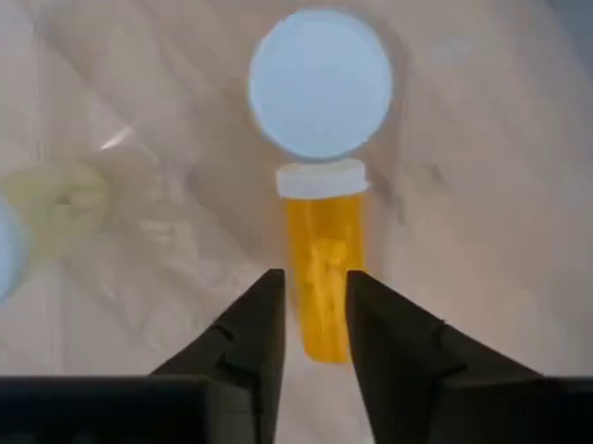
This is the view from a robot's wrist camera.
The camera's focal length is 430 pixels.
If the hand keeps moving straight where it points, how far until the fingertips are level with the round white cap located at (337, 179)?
9 millimeters
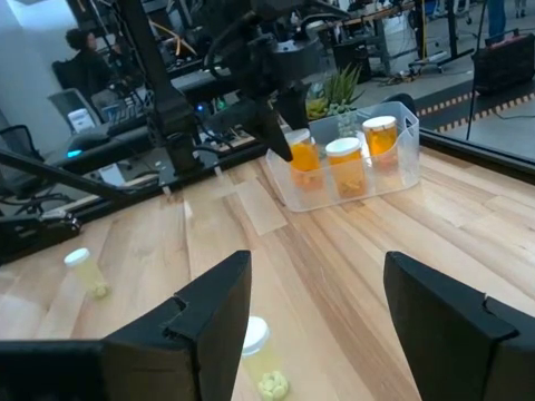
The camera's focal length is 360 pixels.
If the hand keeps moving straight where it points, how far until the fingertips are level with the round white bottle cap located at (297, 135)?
391 millimeters
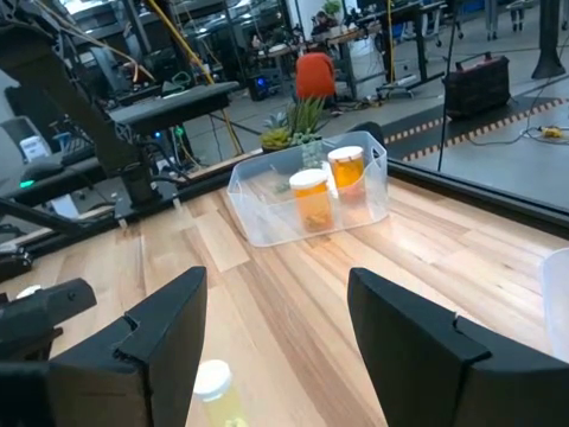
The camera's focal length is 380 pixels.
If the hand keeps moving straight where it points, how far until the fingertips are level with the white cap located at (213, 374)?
95 millimeters
